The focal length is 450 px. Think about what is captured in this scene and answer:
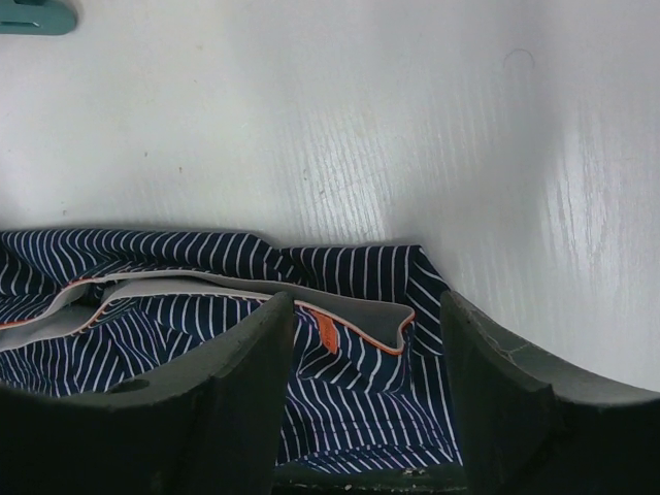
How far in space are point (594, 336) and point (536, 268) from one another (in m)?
0.038

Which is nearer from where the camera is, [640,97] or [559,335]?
[640,97]

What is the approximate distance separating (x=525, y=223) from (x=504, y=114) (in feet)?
0.143

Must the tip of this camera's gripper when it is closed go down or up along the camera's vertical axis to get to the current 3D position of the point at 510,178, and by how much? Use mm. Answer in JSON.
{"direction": "up", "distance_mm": 45}

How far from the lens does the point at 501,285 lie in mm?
184

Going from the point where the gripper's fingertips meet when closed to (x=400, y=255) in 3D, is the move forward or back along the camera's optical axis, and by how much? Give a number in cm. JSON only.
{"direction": "forward", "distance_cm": 4.2}

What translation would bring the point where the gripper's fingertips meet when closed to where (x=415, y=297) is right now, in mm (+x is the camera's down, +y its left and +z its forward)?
(5, -25, 43)

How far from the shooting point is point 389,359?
18.4cm

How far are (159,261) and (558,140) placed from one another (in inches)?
7.45

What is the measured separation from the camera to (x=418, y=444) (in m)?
0.220

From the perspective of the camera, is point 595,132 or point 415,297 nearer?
point 595,132

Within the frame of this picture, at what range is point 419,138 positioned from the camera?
180 mm

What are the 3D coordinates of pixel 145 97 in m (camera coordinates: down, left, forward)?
(-0.072, 0.087, 0.222)

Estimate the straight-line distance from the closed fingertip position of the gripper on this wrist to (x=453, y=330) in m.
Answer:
0.035

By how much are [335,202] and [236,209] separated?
0.052 metres

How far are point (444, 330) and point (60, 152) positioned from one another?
0.742ft

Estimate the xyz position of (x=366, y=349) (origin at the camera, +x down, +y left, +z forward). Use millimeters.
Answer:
(43, -16, 186)

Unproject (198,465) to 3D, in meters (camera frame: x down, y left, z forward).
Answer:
(0.034, 0.020, 0.070)

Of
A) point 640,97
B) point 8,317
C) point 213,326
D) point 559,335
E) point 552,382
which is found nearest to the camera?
point 552,382

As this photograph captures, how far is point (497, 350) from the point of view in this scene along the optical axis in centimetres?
8.9

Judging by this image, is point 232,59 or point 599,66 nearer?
point 599,66

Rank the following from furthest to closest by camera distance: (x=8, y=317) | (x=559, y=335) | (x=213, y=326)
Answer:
(x=8, y=317) > (x=213, y=326) > (x=559, y=335)

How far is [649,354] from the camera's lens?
0.170 m

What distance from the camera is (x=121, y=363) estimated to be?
27.5 cm

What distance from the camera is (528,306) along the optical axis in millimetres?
183

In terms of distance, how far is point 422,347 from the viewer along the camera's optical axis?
0.646 feet

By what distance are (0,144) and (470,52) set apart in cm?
25.8
